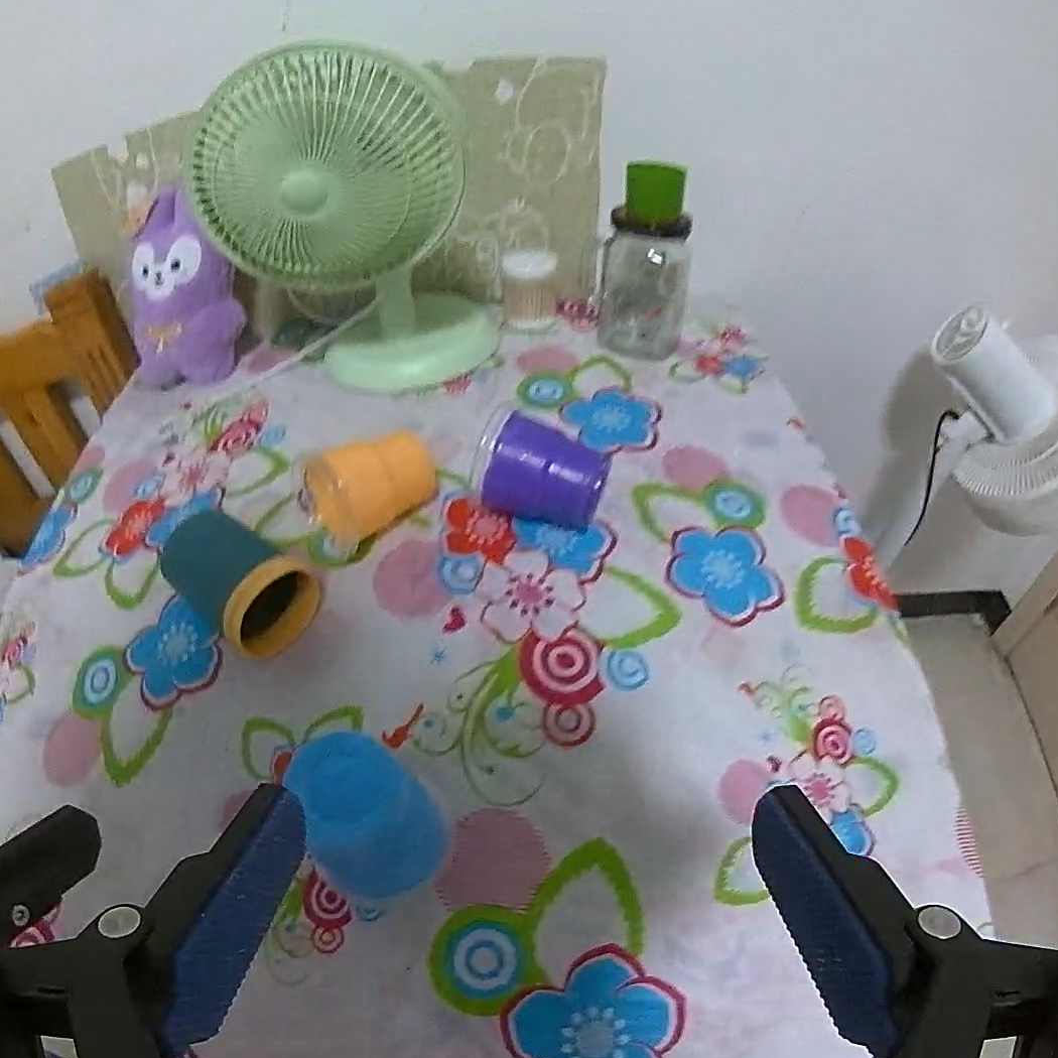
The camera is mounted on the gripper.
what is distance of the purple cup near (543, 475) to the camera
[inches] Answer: The camera is 15 inches from the purple cup near (543, 475).
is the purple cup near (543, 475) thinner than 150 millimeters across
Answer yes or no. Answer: yes
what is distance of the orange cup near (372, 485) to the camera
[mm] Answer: It's roughly 383 millimeters from the lens.
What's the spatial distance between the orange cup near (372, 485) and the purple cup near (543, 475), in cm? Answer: Around 11 centimeters.
